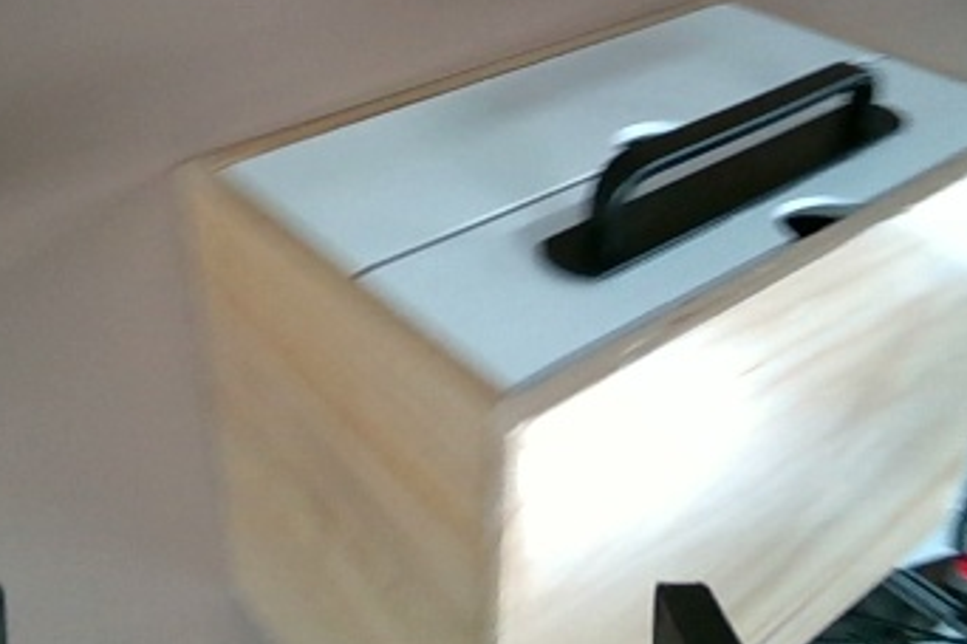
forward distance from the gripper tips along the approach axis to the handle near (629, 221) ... 0.236 meters
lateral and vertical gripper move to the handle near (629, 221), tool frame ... right 0.092 meters; up 0.031 meters
